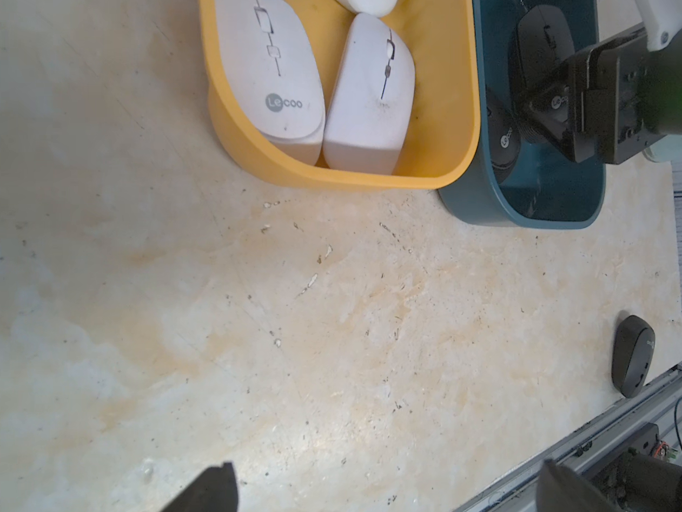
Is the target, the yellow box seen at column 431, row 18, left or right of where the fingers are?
right

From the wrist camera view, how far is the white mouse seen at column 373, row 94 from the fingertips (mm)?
207

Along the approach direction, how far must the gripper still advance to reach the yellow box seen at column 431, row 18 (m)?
0.235

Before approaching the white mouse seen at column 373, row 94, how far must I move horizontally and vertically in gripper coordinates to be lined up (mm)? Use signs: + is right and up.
(-1, 75)

